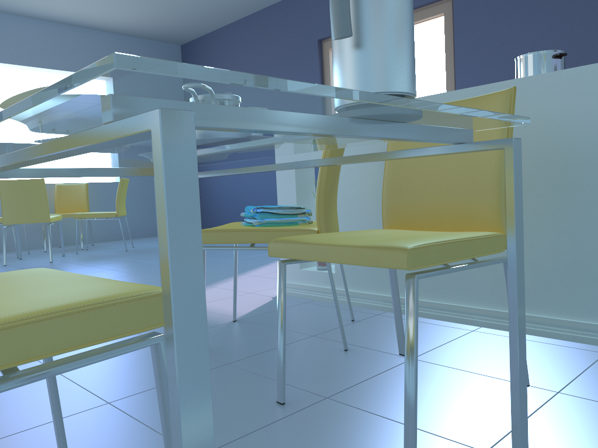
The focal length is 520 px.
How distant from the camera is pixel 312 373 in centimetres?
138

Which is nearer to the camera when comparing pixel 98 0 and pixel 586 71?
pixel 586 71

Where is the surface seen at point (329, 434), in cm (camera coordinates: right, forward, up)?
(6, 103, -42)

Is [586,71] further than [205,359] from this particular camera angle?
Yes

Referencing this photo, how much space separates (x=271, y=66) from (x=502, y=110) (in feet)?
15.6

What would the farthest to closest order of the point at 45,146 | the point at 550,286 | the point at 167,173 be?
1. the point at 550,286
2. the point at 45,146
3. the point at 167,173

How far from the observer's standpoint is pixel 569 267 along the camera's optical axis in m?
1.54

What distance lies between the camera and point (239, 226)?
1753mm

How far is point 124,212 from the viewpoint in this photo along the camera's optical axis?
509 cm

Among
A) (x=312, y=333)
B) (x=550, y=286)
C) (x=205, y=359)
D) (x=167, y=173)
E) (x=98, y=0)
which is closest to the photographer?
(x=167, y=173)

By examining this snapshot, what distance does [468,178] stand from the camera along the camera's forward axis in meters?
1.22

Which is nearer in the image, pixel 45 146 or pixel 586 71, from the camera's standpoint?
pixel 45 146

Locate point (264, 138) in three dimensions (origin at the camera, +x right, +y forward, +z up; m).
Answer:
(-0.06, 0.89, 0.15)

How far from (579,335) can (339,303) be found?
935mm

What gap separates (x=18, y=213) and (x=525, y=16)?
4193mm

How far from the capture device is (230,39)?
6103 millimetres

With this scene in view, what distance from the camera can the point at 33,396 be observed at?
1.31 meters

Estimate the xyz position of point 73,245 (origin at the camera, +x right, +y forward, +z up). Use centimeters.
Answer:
(-258, 593, -24)

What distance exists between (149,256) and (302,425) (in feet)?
11.7

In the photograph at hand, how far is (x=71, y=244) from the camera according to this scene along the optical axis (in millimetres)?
5915

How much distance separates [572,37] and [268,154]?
10.3ft

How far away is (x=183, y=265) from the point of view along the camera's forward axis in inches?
16.2

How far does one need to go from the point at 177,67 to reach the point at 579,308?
1.50 meters
